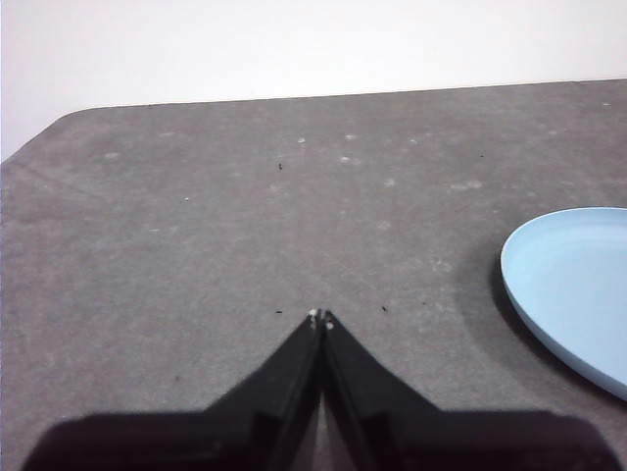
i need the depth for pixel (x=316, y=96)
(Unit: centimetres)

74.8 cm

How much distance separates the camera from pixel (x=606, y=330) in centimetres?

28.5 cm

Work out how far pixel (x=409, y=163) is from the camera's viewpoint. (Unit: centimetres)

51.5 cm

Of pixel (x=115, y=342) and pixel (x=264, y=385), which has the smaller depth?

pixel (x=264, y=385)

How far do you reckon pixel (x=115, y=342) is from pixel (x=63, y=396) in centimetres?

4.4 cm

